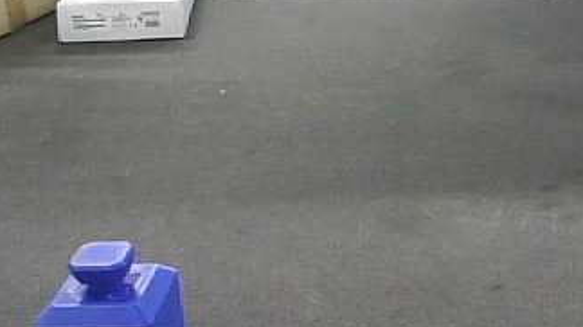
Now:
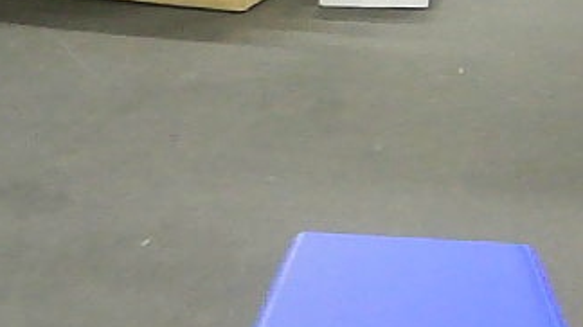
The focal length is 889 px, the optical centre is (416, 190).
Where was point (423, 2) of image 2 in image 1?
[179, 32]
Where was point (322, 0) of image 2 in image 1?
[63, 36]
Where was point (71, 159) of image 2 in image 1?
out of view
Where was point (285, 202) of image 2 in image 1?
[5, 240]
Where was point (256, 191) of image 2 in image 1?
out of view
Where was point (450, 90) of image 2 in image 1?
[210, 111]
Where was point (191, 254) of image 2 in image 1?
out of view
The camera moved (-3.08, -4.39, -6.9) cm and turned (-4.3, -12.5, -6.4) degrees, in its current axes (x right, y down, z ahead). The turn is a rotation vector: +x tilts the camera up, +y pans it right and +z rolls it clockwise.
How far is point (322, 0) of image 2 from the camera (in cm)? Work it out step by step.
In image 1: (63, 36)
Lens distortion: small
Without the rotation = (63, 36) rotated by (4.3, 12.5, 6.4) degrees = (290, -50)
Disparity in y = -50 - 0 = -50 px
Pixels from centre = -50 - 190 = -240 px
Depth = (focal length · move down - pixels from centre · move ahead) / disparity = (889 · (-4.39) - (-240) · (-6.9)) / (-50) = (-3902.71 - 1656) / (-50) = -5558.71 / (-50) = 111.2 cm
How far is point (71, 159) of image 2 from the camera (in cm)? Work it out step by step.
In image 1: out of view, so can't triangulate
Depth by eye ≈ 74.0 cm
